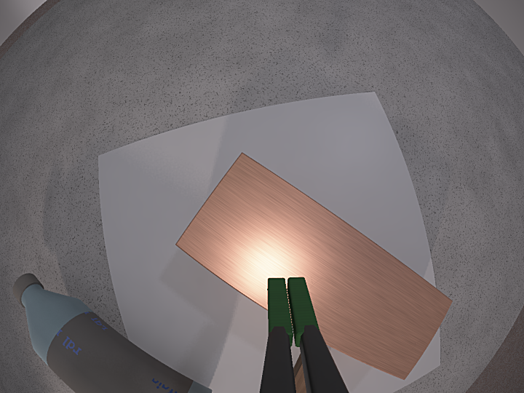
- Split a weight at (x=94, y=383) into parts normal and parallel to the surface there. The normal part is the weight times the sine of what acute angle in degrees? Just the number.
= 69
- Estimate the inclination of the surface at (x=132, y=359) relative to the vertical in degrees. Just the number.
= 8
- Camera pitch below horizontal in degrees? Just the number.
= 79
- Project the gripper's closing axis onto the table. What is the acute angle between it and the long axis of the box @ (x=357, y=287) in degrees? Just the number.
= 34
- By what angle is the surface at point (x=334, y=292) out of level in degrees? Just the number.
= 0
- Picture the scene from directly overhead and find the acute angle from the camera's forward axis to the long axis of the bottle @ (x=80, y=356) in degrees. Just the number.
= 65
